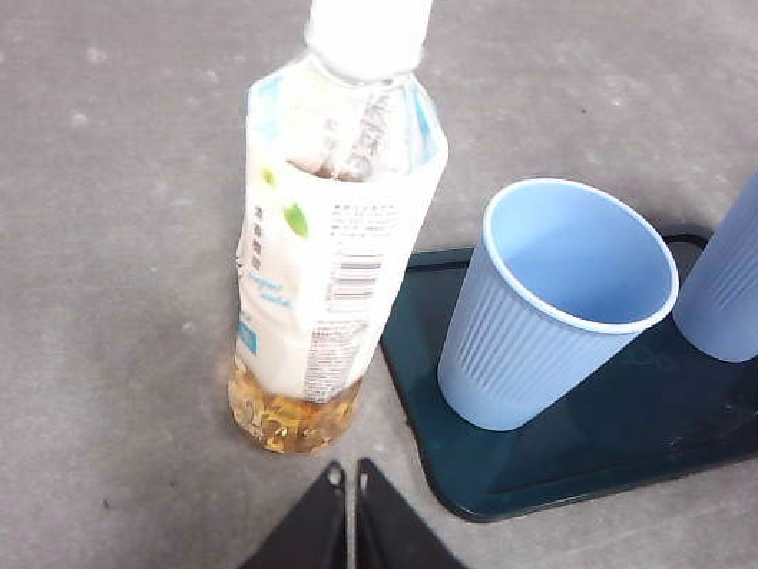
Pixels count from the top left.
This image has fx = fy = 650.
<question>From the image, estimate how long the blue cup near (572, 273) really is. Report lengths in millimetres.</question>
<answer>About 114 millimetres.</answer>
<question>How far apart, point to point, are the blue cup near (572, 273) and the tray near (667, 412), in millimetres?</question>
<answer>About 109 millimetres.</answer>
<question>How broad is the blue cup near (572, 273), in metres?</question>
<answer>About 0.077 metres.</answer>
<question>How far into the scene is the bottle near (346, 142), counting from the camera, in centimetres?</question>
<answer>About 17.3 centimetres.</answer>
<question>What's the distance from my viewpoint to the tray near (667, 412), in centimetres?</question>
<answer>About 35.9 centimetres.</answer>
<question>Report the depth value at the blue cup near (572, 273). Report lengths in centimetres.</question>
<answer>About 31.4 centimetres.</answer>
